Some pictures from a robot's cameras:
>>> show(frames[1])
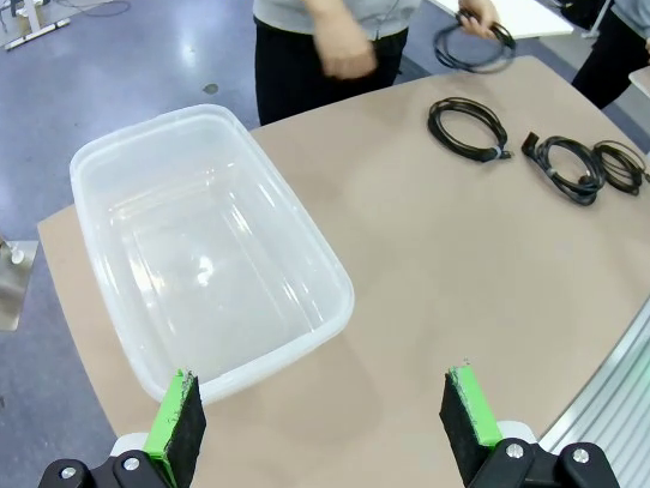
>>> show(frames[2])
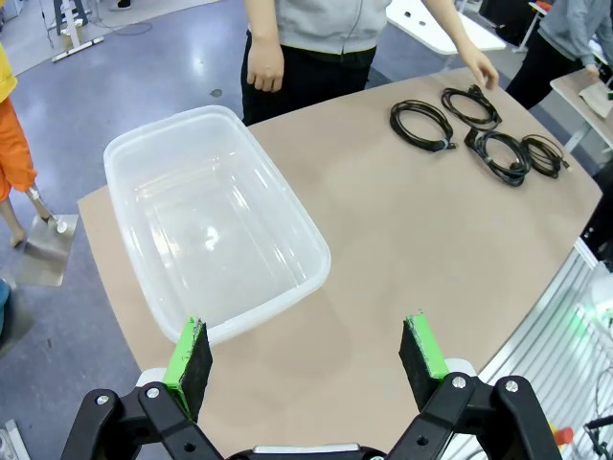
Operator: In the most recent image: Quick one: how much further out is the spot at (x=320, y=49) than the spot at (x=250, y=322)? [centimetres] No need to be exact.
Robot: 40
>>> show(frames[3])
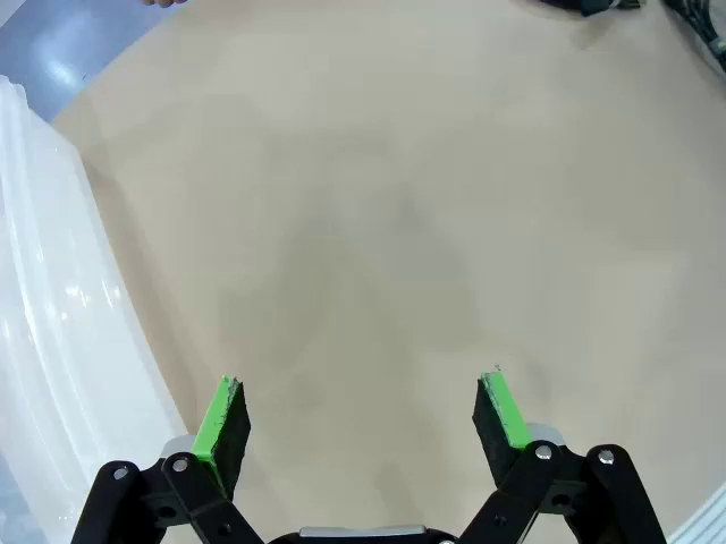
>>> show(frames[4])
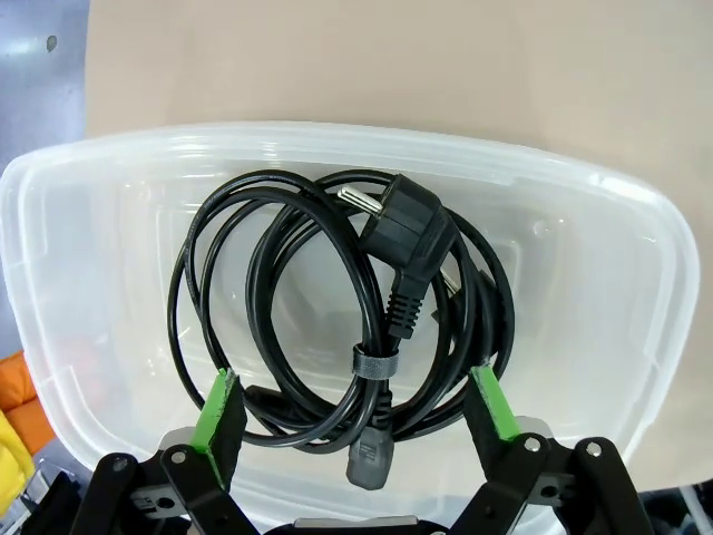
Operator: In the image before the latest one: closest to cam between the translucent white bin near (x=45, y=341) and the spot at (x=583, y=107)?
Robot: translucent white bin near (x=45, y=341)
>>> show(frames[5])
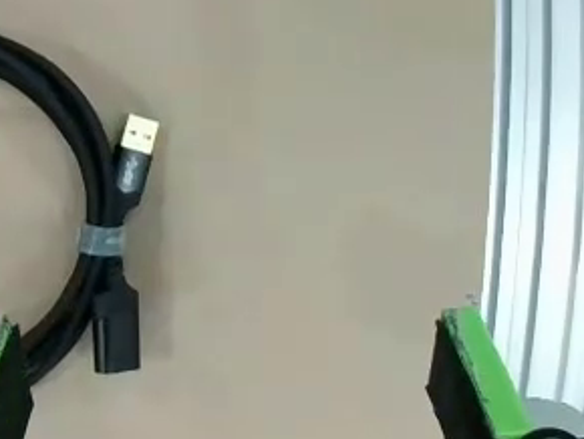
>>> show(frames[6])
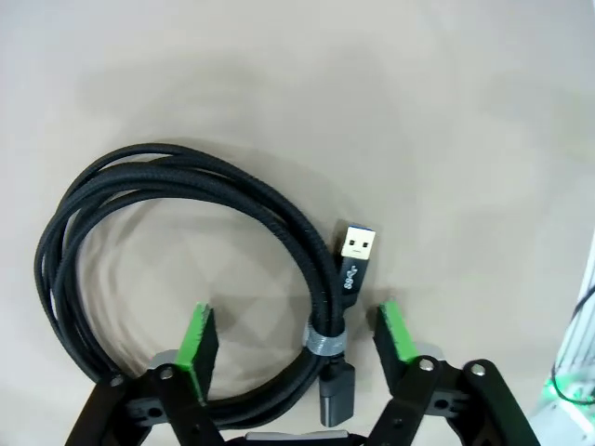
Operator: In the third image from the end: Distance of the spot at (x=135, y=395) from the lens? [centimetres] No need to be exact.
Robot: 27
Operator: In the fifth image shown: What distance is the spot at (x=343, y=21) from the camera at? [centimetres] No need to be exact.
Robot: 28
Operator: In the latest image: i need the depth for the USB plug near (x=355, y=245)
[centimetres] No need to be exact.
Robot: 14
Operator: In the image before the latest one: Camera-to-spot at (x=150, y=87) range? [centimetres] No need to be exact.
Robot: 27
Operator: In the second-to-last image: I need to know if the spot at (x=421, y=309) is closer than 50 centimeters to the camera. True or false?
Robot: true
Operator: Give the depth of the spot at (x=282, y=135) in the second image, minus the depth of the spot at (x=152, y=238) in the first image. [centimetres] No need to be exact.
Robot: 13
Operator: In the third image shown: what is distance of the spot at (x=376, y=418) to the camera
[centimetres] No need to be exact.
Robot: 24
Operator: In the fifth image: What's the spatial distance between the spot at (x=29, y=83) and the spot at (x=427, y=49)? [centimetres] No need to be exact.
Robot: 16
